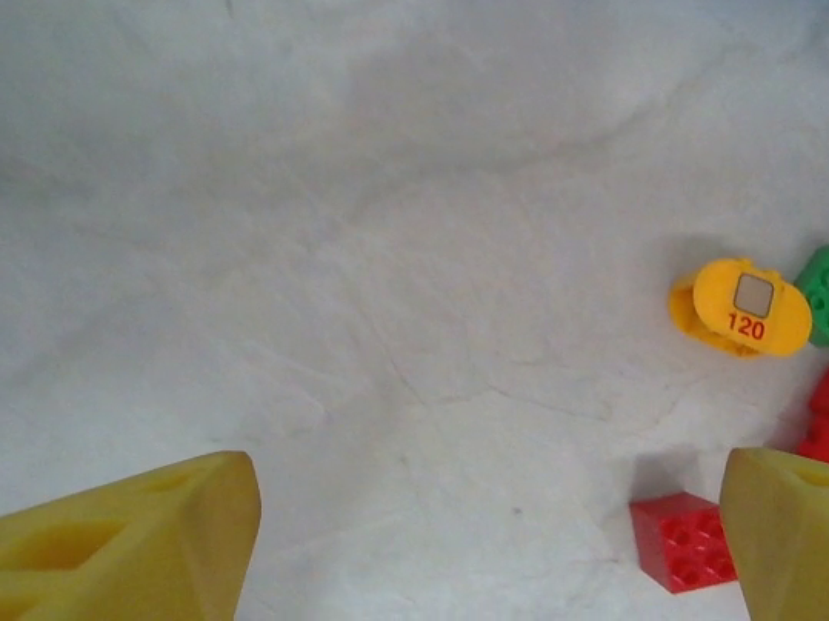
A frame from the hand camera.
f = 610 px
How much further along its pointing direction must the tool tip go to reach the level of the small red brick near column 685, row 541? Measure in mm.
Approximately 113 millimetres.
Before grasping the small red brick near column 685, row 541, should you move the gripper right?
Yes.
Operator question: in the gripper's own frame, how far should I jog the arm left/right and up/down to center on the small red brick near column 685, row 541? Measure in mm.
88 millimetres right, 157 millimetres down.
